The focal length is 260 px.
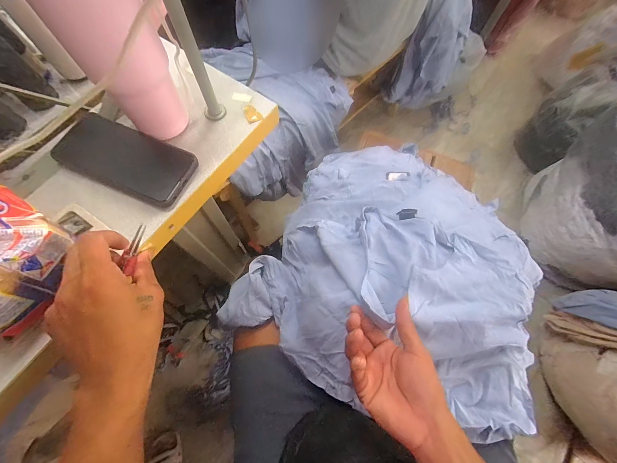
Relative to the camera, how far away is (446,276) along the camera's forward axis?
14.91 inches

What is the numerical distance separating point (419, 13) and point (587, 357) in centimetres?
114.2

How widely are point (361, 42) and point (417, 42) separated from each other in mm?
299

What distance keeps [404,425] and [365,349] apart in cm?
8.5

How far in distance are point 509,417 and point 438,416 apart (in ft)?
0.798

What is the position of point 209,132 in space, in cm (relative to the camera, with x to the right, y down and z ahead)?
(-13.8, -13.8, 36.5)

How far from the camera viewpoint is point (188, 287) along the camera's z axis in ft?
3.149

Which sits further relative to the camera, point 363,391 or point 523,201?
point 523,201

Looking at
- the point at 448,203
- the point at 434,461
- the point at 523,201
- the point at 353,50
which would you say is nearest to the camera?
the point at 434,461

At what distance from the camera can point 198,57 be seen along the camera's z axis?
299mm

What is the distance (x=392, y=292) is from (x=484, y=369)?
0.193 metres

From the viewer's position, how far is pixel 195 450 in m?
0.822

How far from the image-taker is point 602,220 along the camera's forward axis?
0.820m

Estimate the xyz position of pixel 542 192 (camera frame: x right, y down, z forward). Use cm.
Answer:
(96.4, -16.1, 107.6)

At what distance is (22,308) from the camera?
0.807ft

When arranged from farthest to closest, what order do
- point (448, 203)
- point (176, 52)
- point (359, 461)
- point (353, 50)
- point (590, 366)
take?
point (590, 366), point (353, 50), point (448, 203), point (359, 461), point (176, 52)

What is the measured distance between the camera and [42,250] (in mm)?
244

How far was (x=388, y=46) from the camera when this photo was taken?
28.32 inches

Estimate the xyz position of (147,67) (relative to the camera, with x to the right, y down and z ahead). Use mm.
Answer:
(-169, -173, 275)

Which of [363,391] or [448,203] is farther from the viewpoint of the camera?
[448,203]

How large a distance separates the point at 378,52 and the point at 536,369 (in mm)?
1215

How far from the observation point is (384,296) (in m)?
0.385

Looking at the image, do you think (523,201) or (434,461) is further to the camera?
(523,201)
